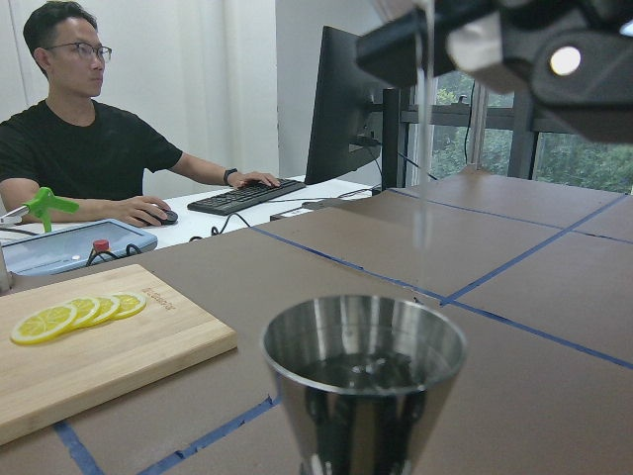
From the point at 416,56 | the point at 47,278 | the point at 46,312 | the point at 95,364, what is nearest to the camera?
the point at 416,56

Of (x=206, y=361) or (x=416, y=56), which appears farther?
(x=206, y=361)

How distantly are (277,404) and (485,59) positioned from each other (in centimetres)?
30.3

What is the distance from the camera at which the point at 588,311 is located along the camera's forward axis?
52.5 centimetres

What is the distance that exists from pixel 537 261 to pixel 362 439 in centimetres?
62.4

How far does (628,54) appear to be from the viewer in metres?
0.113

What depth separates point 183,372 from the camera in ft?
1.339

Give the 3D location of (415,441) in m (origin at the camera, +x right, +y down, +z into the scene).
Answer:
(0.028, 0.058, 0.131)

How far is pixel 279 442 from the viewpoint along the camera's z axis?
1.078ft

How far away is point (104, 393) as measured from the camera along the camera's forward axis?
365 millimetres

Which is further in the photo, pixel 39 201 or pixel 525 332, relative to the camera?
pixel 39 201

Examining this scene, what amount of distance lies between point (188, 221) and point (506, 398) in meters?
0.992

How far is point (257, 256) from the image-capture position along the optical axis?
68.3 cm

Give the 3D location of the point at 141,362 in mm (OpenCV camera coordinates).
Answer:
(-149, 104, 391)

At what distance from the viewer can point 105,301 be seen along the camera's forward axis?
0.480m

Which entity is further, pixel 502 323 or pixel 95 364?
pixel 502 323

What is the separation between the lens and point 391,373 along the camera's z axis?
0.524 ft

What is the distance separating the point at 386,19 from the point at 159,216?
1.095 metres

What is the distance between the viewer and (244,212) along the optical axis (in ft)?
4.279

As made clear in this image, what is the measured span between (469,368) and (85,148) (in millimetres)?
1380

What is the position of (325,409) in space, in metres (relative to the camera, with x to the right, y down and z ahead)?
(0.002, 0.046, 0.125)

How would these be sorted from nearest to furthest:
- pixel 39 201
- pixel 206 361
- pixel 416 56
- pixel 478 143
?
1. pixel 416 56
2. pixel 206 361
3. pixel 39 201
4. pixel 478 143

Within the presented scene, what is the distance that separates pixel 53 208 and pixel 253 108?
1.549 meters
